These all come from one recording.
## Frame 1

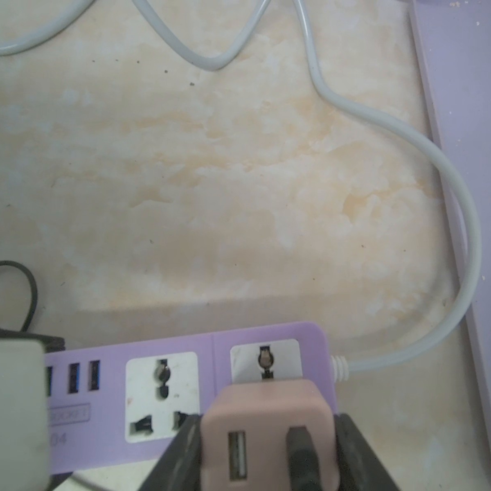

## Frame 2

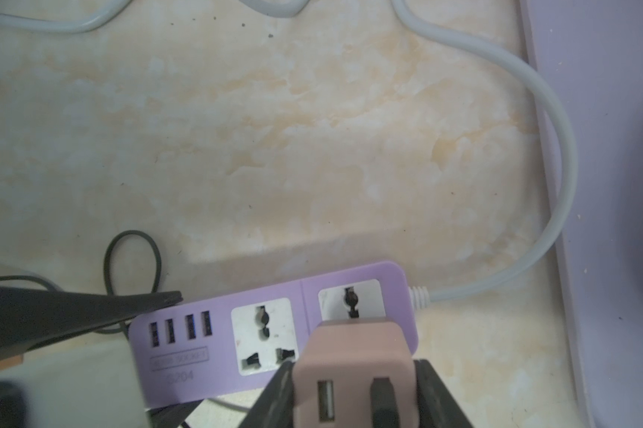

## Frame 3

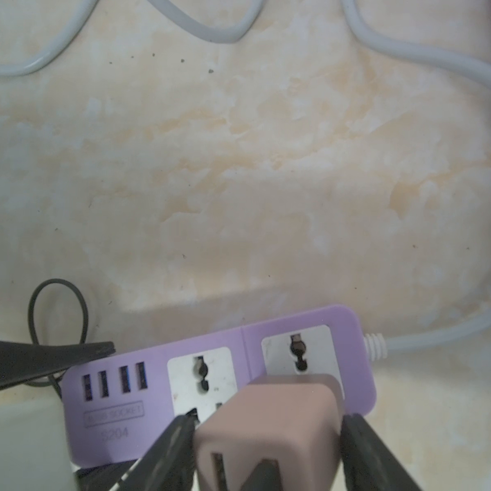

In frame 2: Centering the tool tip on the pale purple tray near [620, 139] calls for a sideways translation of 16.4 cm right.
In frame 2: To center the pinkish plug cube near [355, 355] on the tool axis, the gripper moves 0.0 cm left and 1.7 cm up.
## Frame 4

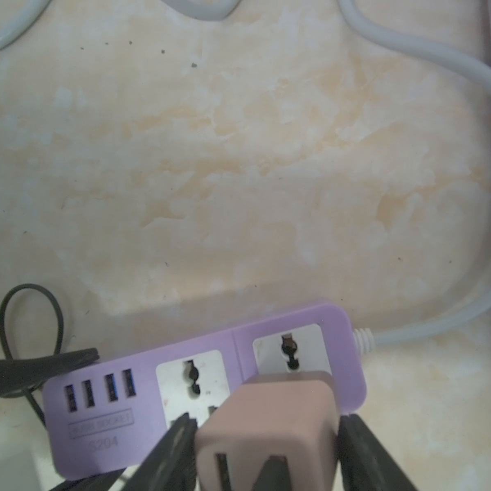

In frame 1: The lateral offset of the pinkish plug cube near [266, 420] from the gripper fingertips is 0.1 cm left.
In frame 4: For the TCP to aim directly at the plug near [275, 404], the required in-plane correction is 0.2 cm right and 0.8 cm up.
